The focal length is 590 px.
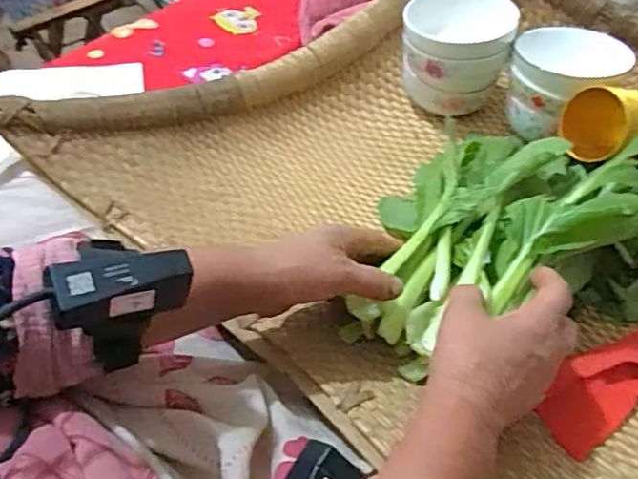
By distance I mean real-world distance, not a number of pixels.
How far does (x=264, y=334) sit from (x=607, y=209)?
272 millimetres

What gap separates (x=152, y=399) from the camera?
0.394 m

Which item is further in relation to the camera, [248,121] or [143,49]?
[143,49]

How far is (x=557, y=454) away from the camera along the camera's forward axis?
40.6 centimetres

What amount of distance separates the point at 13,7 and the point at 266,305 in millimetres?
1368

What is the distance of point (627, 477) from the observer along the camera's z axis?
0.397 m

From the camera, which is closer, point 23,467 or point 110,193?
point 23,467

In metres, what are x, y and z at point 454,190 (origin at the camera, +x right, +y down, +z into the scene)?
(0.118, -0.043, 0.510)

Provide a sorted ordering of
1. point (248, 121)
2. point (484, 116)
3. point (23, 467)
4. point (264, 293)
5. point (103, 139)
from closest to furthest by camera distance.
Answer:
1. point (23, 467)
2. point (264, 293)
3. point (103, 139)
4. point (248, 121)
5. point (484, 116)

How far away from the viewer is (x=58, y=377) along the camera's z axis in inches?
13.60

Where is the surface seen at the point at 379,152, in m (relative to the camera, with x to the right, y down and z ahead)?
(0.072, -0.104, 0.705)

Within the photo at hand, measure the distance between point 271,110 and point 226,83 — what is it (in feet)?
0.210

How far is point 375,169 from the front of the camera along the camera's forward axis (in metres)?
0.680

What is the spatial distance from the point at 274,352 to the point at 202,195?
7.63 inches

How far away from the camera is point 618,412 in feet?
1.431

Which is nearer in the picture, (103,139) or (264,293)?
(264,293)

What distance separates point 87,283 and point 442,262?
283mm

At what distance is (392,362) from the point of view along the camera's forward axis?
1.518ft

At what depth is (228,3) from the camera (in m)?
1.015

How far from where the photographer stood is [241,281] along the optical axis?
384 mm

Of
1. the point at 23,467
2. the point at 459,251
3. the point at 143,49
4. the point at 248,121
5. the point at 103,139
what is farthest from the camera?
the point at 143,49

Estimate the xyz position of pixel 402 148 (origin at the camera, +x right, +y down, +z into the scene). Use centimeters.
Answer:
(10.1, -10.9, 71.0)

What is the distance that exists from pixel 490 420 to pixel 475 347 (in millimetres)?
41
